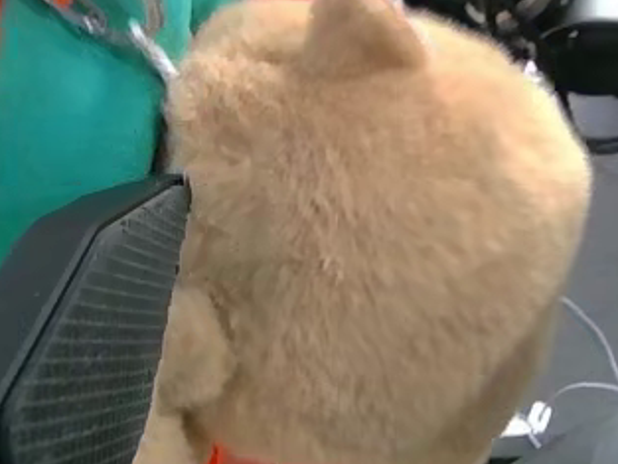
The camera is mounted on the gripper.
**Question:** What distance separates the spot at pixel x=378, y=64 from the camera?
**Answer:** 11.6 cm, roughly.

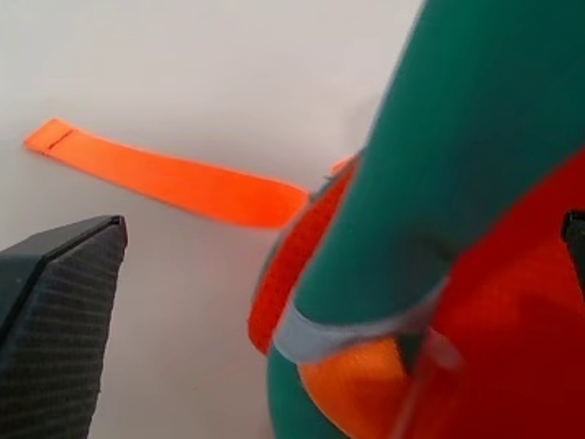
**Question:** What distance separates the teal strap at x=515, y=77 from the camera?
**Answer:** 8.1 cm, roughly.

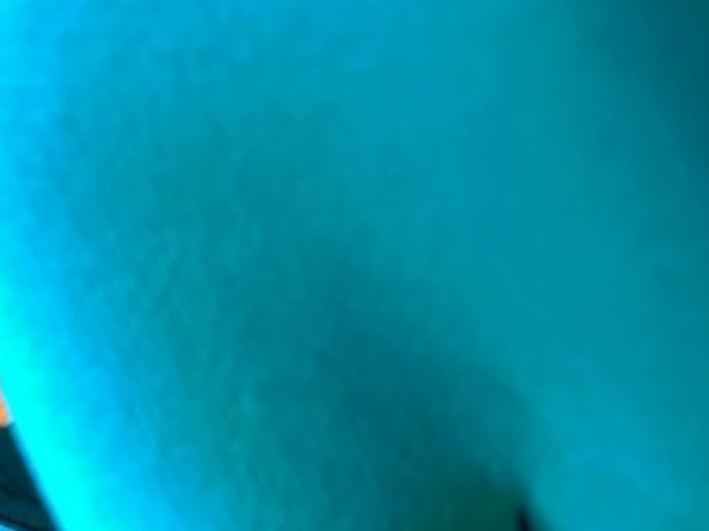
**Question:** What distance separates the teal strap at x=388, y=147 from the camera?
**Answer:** 5.5 cm, roughly.

